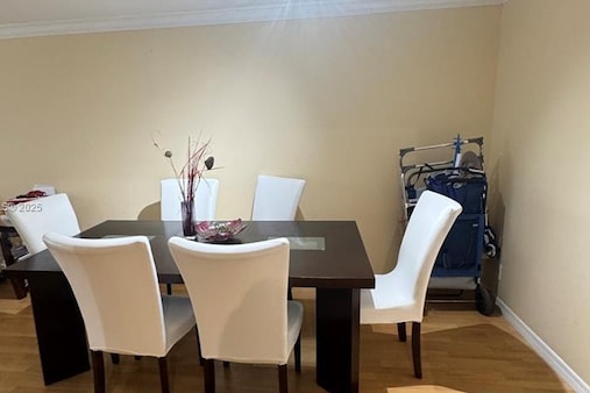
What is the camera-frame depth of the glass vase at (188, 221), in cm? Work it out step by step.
Opposite edges: (187, 200), (190, 238)
Actual span across the view ≈ 23.1 cm
Apparent span = √((190 − 187)² + (238 − 200)²) = 38 px
Focal length ≈ 390 px
Depth = focal length × actual span ÷ apparent span = 390 × 23.1 ÷ 38 = 237.1 cm
